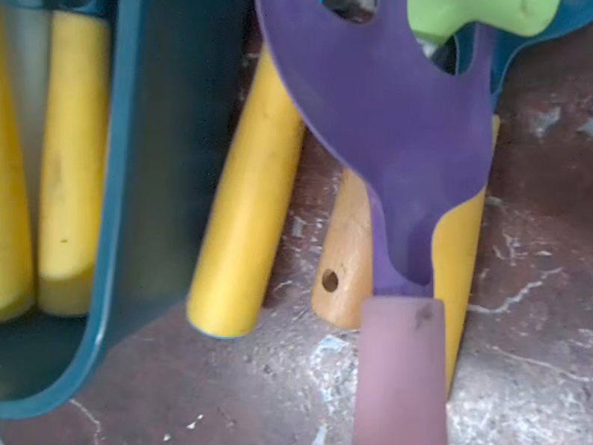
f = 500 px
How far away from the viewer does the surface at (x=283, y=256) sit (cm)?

19.5 cm

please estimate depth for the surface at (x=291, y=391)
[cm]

20.3 cm

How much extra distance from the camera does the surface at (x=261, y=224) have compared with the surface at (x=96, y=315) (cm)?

2.6 cm

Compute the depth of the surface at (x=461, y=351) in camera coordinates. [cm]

16.8 cm

